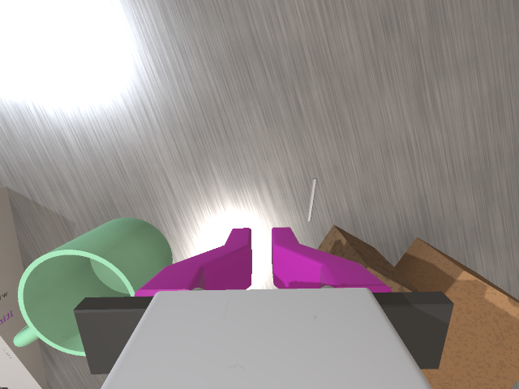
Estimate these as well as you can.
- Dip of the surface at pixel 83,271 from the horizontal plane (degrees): 89
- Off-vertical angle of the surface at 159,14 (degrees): 90
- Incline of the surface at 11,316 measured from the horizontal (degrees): 90
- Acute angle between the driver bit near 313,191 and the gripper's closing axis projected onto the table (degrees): 83
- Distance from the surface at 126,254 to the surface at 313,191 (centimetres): 13.8
